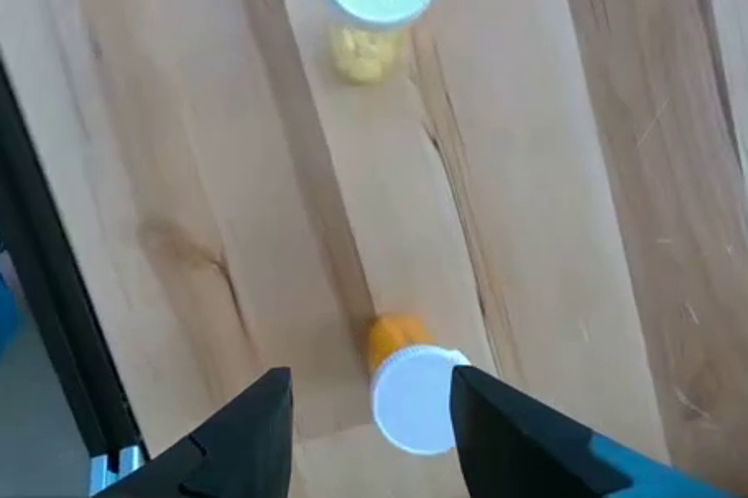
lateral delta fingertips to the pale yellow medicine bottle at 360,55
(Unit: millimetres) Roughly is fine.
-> Left 1 mm
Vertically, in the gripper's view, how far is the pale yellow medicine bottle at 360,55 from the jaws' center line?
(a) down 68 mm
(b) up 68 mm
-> (b)
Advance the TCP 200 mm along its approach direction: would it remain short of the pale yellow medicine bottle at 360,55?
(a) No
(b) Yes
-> (a)
